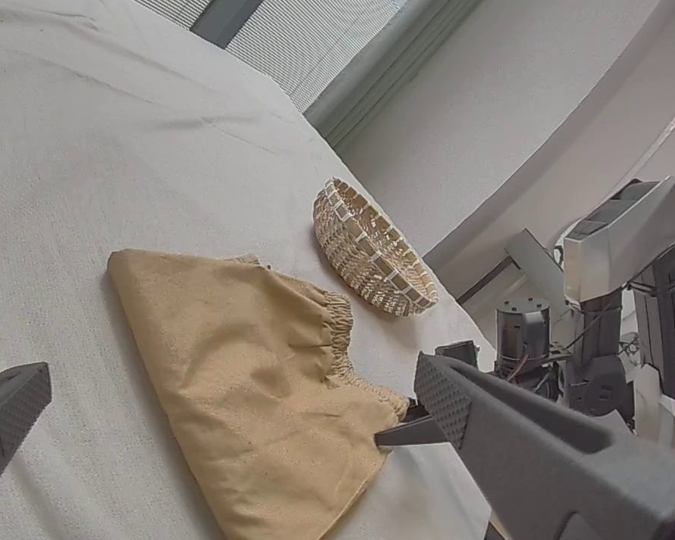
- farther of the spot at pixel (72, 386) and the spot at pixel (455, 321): the spot at pixel (455, 321)
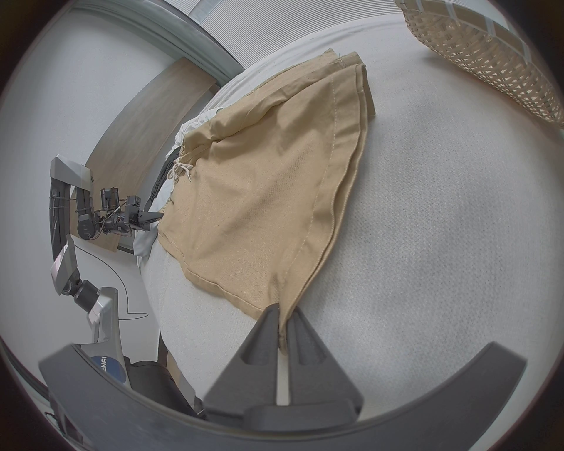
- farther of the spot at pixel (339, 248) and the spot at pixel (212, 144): the spot at pixel (212, 144)
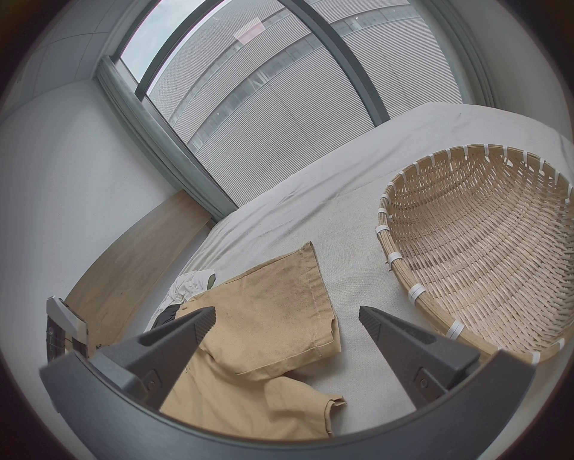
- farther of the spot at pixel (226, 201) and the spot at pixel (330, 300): the spot at pixel (226, 201)
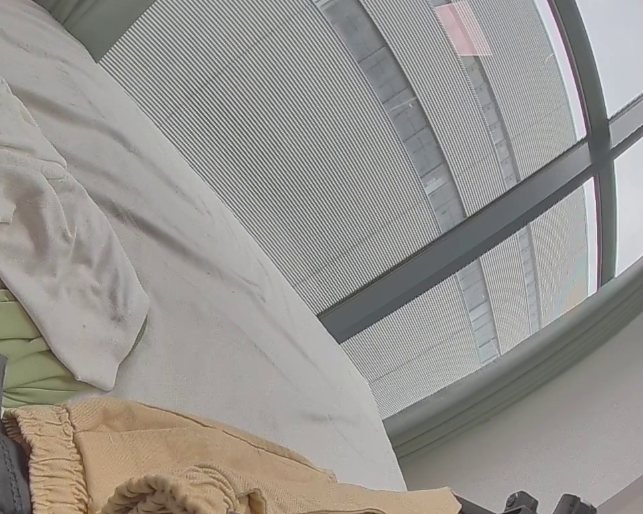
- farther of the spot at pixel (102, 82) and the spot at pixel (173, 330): the spot at pixel (102, 82)
